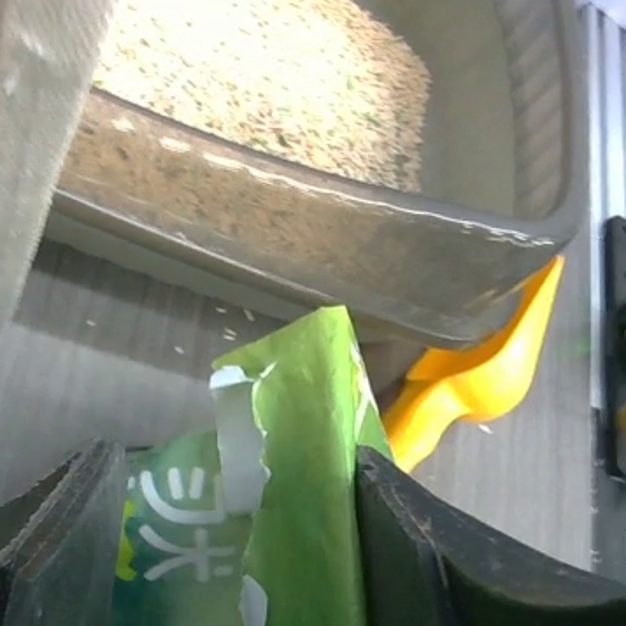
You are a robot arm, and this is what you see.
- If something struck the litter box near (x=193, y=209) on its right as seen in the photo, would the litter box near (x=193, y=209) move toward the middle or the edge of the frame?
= the edge
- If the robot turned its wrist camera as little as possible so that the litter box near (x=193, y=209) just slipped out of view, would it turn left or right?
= right
